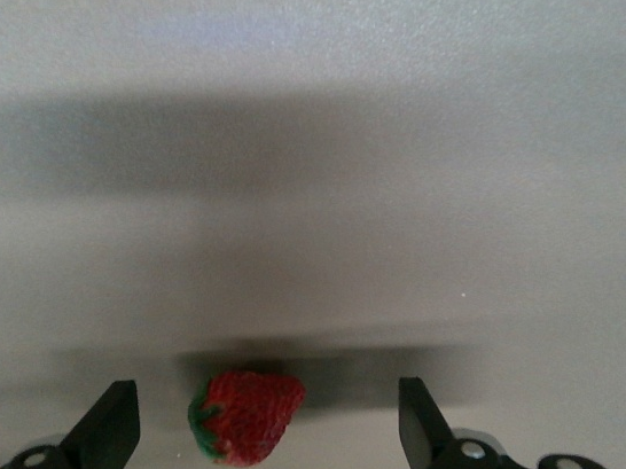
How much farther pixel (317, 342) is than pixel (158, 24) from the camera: 3.7 centimetres.
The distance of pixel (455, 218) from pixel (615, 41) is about 6.6 centimetres.
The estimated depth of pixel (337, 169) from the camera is 13.7 centimetres.
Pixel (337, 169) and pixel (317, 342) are 6.4 centimetres apart.
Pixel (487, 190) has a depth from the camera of 14.2 centimetres.
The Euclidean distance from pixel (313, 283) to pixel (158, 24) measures 9.2 centimetres.
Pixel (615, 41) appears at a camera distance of 12.8 centimetres.
